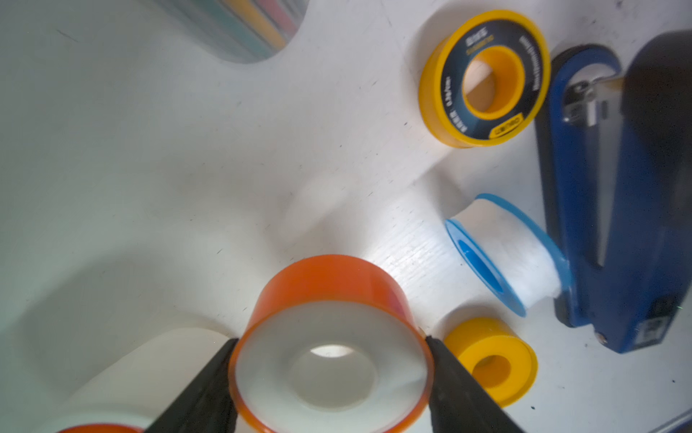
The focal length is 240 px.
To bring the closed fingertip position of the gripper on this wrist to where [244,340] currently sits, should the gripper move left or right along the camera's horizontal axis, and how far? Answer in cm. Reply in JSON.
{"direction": "left", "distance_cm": 3.2}

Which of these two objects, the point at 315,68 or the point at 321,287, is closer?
the point at 321,287

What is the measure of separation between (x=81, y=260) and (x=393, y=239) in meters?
0.193

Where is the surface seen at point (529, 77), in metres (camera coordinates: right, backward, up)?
(0.086, -0.111, 0.059)

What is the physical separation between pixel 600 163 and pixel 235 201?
19.5 cm

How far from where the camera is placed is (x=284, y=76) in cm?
12.6

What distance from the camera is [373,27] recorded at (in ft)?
0.398

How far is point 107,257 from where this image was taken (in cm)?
14.9

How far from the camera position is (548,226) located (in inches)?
5.84

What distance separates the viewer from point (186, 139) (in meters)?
0.133

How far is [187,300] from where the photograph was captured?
0.157m

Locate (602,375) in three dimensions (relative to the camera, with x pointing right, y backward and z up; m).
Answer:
(0.195, -0.180, -0.113)

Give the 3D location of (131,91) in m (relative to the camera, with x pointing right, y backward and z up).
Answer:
(-0.110, -0.126, 0.060)

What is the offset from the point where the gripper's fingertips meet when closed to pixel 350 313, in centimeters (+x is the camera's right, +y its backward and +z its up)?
(0.2, 1.8, 2.1)

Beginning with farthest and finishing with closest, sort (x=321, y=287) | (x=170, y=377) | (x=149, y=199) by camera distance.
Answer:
(x=149, y=199)
(x=170, y=377)
(x=321, y=287)

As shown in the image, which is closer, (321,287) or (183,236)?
(321,287)

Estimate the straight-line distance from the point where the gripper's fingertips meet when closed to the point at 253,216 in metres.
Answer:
0.087

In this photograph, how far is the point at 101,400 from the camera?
98 mm

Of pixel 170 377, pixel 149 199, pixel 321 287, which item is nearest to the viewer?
pixel 321 287

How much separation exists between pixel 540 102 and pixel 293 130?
0.122m

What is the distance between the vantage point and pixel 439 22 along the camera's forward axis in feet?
0.397

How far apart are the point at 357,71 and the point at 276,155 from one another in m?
0.060

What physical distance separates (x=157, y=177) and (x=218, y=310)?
8.5cm

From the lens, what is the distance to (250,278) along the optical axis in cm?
15.4

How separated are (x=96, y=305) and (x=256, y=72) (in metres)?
0.172

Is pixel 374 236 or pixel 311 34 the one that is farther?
pixel 374 236

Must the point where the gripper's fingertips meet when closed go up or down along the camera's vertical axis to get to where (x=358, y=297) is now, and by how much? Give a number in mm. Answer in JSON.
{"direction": "up", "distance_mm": 26}
